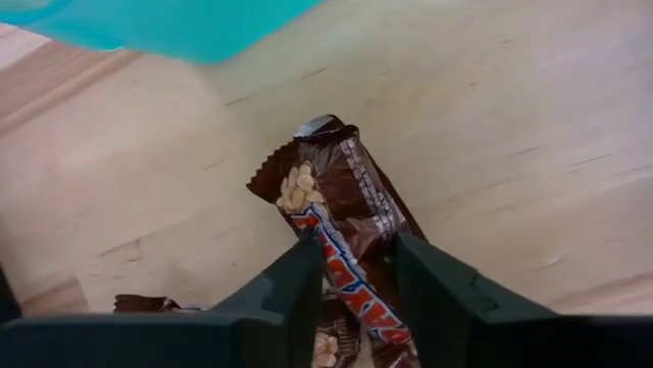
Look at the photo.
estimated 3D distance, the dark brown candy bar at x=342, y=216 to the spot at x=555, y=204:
76 mm
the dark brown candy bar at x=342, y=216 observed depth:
104 mm
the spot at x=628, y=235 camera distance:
113 mm
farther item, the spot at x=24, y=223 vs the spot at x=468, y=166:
The spot at x=24, y=223
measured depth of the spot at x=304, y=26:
119 mm
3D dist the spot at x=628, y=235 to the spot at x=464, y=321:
94 mm
